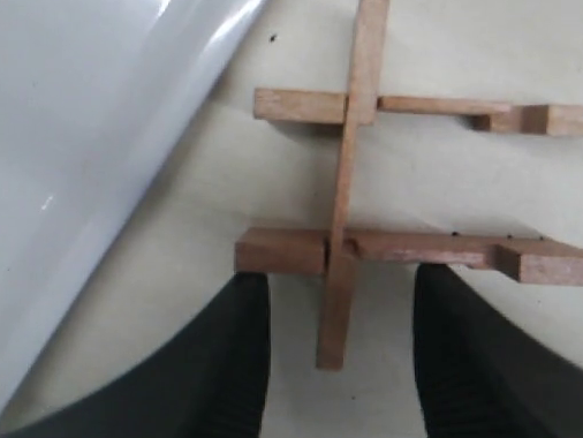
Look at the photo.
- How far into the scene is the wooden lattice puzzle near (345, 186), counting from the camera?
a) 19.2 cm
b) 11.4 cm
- b
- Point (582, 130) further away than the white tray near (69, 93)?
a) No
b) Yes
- a
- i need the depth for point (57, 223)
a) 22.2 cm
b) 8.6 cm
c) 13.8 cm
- c
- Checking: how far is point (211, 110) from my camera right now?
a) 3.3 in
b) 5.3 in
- b
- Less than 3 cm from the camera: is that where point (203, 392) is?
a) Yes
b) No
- b
